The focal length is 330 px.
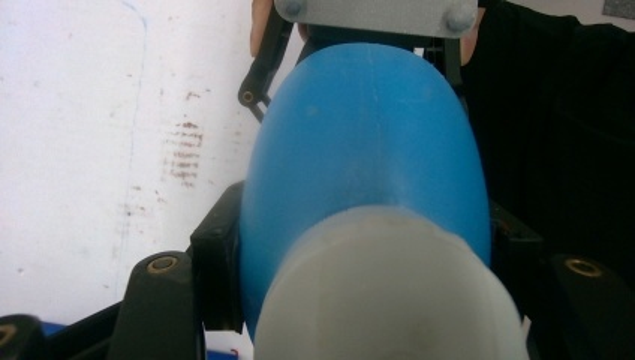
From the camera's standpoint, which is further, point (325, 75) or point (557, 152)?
point (557, 152)

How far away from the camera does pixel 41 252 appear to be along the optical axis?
379 millimetres

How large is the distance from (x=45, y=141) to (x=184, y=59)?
0.606 feet

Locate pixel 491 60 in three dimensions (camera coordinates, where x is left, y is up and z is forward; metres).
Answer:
(-0.235, 0.162, 0.436)

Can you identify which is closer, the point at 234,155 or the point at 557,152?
the point at 234,155

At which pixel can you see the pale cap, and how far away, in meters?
(388,293), 0.051 meters

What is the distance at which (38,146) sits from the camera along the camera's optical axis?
0.36m

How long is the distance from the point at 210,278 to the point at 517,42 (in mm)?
519

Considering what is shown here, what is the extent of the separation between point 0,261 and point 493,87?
65.1cm

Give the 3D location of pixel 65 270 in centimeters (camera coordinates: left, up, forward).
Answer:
(29.9, -10.7, 38.1)

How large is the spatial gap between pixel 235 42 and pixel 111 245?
27.4 cm

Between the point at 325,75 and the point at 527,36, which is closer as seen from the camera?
the point at 325,75

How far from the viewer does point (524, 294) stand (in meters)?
0.08

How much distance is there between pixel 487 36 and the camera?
17.28 inches

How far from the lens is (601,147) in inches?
14.76

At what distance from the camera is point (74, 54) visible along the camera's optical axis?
35.5cm

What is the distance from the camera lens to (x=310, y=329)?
50 mm

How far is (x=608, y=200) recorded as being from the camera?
1.215ft
